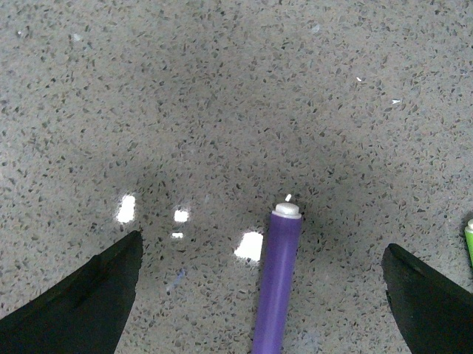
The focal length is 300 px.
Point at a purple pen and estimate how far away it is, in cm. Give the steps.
Position in the image: (286, 219)
Edges: (262, 277), (291, 281)
Apparent size = sqrt((291 - 262)^2 + (281 - 277)^2) = 29 px
Real size ≈ 1.4 cm
Depth = focal length * real size / apparent size = 300 * 1.4 / 29 = 14.5 cm
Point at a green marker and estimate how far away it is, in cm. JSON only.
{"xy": [468, 230], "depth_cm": 15.8}
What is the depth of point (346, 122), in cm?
15.7
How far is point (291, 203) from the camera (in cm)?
15.5
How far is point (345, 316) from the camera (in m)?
0.163
